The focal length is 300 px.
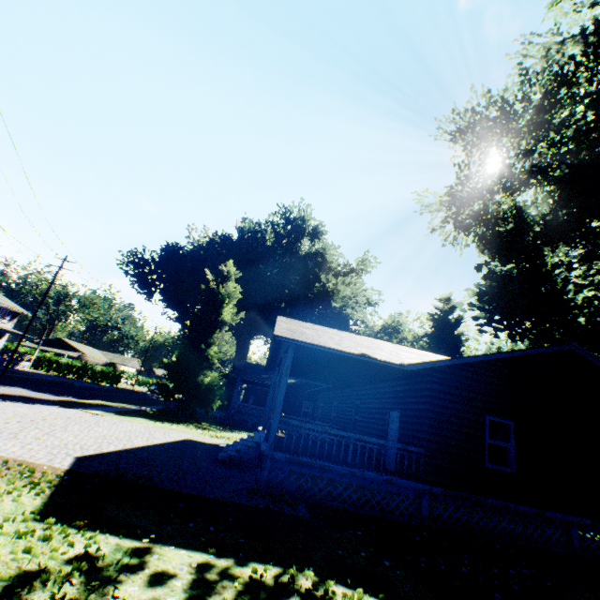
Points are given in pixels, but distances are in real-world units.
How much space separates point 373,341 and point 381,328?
43880 millimetres

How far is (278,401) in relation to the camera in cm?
952

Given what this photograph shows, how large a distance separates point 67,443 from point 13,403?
757 centimetres

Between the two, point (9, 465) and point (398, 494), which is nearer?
point (9, 465)

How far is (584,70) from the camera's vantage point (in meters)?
13.1

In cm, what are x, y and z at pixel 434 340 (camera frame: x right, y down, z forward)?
(2047, 621, 4566)

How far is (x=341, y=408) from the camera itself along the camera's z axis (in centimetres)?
2003

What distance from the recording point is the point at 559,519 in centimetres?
959

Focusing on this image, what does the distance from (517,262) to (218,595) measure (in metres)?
19.3

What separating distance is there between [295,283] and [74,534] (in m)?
50.3

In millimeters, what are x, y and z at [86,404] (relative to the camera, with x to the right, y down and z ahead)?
(-13319, 6528, 18734)

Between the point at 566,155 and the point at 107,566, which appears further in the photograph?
the point at 566,155

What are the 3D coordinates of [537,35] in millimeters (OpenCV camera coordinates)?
(14618, -16291, 18453)

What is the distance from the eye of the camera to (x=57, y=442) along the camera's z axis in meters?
9.08

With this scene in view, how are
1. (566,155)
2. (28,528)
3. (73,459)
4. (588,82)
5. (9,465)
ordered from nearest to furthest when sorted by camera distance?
1. (28,528)
2. (9,465)
3. (73,459)
4. (588,82)
5. (566,155)

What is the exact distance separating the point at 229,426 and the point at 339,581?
78.7 ft

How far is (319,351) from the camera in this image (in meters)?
10.7

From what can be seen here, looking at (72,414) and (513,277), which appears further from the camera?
(513,277)

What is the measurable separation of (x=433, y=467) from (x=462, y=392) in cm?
270

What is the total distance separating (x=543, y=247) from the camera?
55.5ft

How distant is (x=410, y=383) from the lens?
460 inches

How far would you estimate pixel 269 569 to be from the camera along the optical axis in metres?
4.67

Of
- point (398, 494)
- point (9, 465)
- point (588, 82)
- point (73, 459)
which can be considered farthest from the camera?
point (588, 82)
